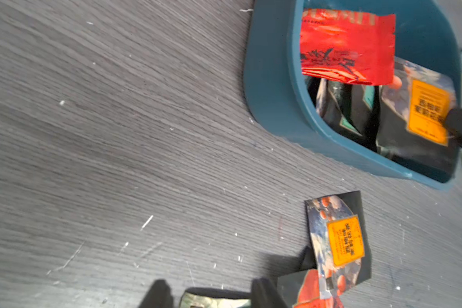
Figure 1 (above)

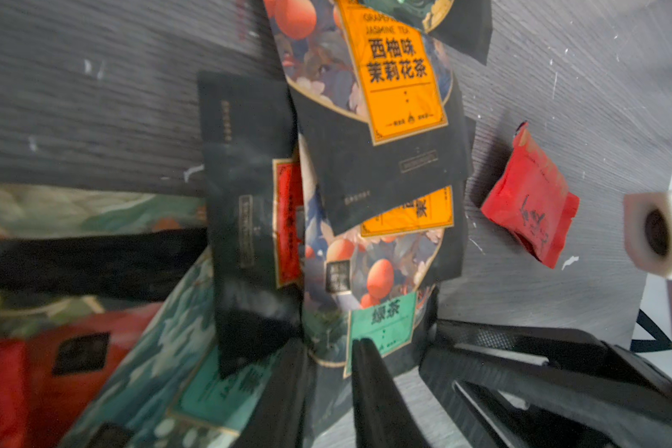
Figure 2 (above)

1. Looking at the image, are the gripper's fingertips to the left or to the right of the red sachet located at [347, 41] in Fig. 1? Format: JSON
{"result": "left"}
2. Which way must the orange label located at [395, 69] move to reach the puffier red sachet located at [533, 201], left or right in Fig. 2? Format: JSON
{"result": "right"}
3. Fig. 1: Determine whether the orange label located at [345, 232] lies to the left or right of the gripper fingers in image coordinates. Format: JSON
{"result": "right"}
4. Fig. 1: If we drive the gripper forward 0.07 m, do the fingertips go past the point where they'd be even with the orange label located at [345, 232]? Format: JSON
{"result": false}
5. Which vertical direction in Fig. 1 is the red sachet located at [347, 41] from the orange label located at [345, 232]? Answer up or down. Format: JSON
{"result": "up"}
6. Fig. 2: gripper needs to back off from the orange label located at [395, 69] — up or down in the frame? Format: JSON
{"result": "down"}
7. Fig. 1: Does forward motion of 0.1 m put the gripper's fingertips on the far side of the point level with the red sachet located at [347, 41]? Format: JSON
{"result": false}
